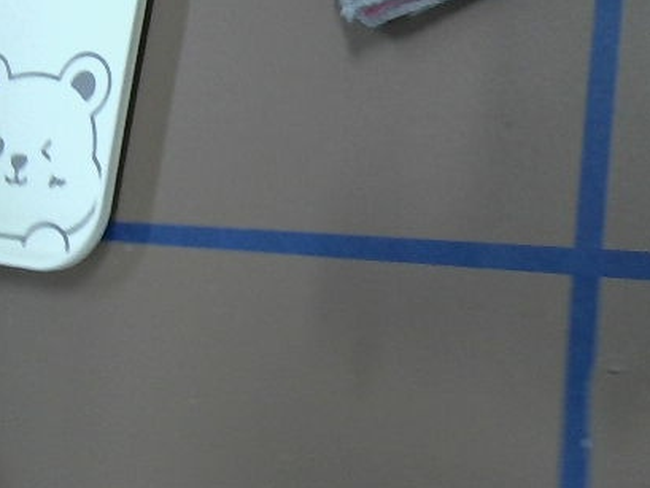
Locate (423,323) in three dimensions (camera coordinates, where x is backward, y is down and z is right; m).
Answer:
(-0.285, 0.031, 0.039)

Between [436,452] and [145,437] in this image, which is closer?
[436,452]

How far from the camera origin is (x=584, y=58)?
275mm

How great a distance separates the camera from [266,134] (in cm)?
32.9

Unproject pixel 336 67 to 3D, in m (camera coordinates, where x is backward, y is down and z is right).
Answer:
(-0.318, -0.076, 0.005)

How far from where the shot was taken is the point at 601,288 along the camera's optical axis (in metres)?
0.259

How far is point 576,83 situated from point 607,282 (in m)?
0.076

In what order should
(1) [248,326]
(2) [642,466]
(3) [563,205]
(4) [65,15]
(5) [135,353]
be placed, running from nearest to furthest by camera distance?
(2) [642,466], (3) [563,205], (1) [248,326], (5) [135,353], (4) [65,15]

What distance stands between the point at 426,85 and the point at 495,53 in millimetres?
29

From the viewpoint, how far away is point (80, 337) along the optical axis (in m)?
0.354

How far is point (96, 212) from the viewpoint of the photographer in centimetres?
34.9

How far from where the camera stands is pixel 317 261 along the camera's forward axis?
12.17 inches

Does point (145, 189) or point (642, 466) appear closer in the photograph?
point (642, 466)

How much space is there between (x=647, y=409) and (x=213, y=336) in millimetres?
179

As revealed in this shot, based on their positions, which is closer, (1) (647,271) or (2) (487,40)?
(1) (647,271)

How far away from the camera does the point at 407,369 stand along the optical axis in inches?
11.21

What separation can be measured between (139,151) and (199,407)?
4.97 inches

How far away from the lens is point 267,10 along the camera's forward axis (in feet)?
1.111

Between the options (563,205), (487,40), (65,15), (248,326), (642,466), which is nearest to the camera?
(642,466)

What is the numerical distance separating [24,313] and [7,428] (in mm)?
57

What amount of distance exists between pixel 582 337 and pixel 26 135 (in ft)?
0.939

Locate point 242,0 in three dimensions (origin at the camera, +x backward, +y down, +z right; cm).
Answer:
(-34.6, -11.3, -3.8)

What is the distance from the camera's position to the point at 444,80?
0.297 metres
